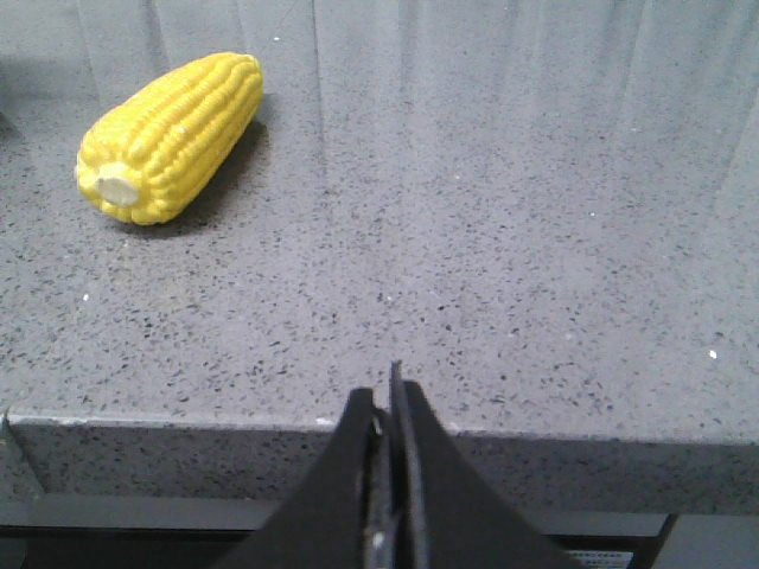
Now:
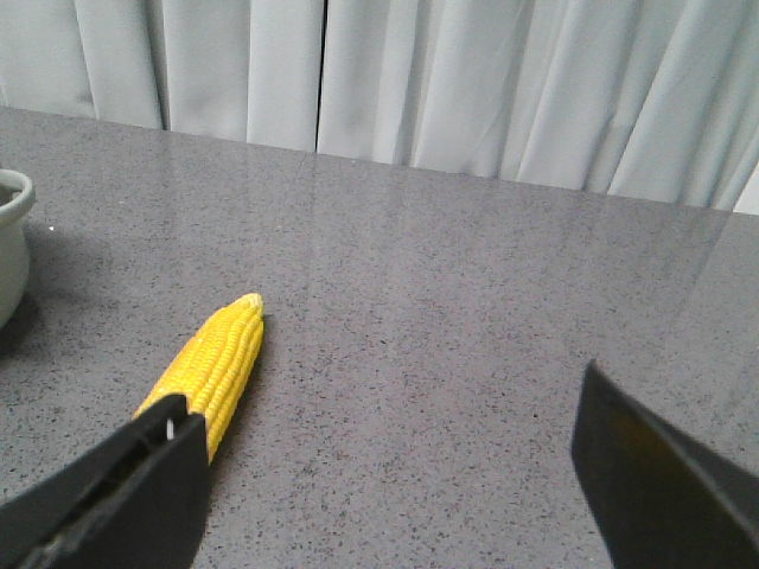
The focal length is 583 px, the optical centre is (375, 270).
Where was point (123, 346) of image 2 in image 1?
hidden
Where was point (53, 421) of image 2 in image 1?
[24, 176]
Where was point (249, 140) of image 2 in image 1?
out of view
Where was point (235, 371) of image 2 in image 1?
[228, 92]
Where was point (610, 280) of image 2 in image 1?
[666, 45]
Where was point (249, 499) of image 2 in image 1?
[262, 216]
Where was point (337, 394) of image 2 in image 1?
[358, 139]
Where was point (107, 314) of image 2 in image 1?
[85, 103]
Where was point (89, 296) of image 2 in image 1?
[65, 94]
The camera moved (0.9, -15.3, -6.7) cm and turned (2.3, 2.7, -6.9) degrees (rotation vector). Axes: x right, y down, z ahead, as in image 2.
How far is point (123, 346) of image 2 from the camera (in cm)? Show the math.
In image 1: hidden, so can't triangulate
Depth by eye ≈ 42.9 cm
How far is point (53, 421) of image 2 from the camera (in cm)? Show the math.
In image 1: (24, 176)
Lens distortion: small
Without the rotation = (24, 176) rotated by (-2.3, -2.7, 6.9) degrees = (1, 153)
Shift in y = 153 − 421 = -268 px
Pixels from centre = 153 − 270 = -117 px
Depth = (focal length × move down − pixels from centre × move ahead) / shift = (583 × (-15.3) − (-117) × (-6.7)) / (-268) = (-8919.9 − 783.9) / (-268) = -9703.8 / (-268) = 36.2 cm
